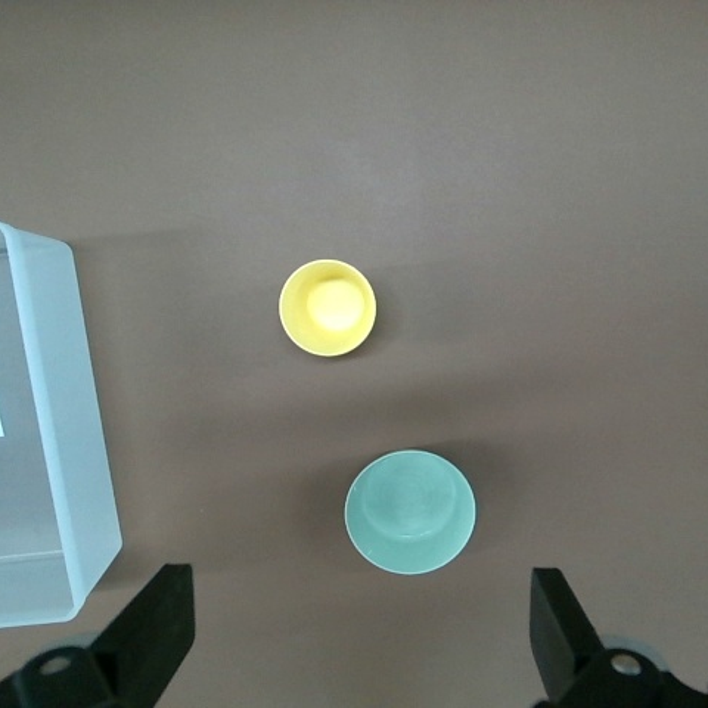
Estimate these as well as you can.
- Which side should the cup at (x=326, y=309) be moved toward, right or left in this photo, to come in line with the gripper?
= right
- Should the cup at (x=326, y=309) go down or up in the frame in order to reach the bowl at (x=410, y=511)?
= down
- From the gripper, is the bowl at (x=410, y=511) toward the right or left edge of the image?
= right
